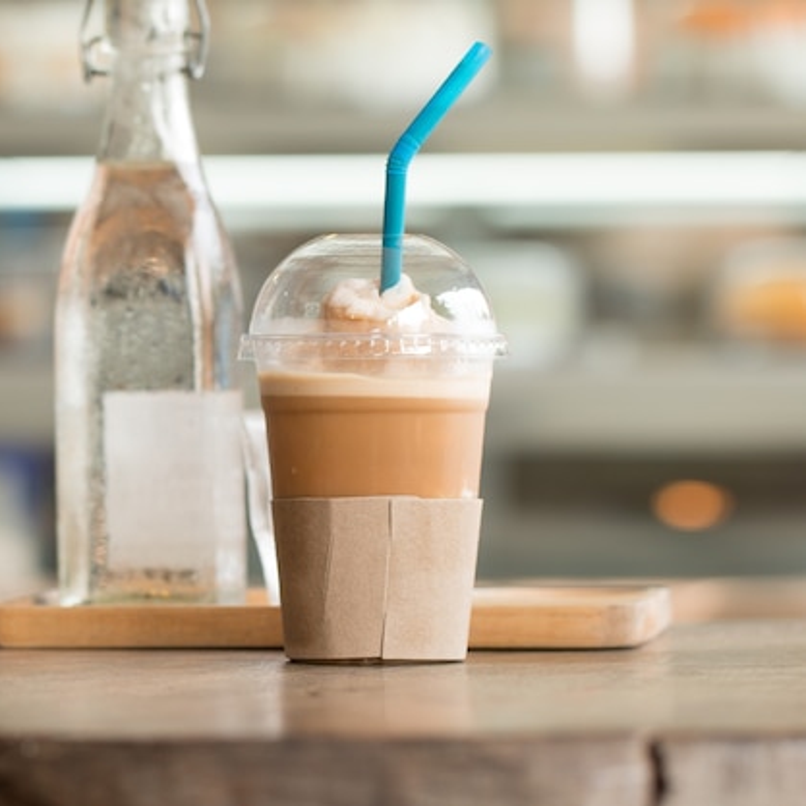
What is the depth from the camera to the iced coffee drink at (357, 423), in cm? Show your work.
Edges: (370, 235), (370, 659)
Actual size across the view ≈ 15.4 cm
Size in pixels = 659 - 235 = 424 px
Focal length ≈ 3160 px
Depth = focal length × actual size / size in pixels = 3160 × 15.4 / 424 = 114.8 cm
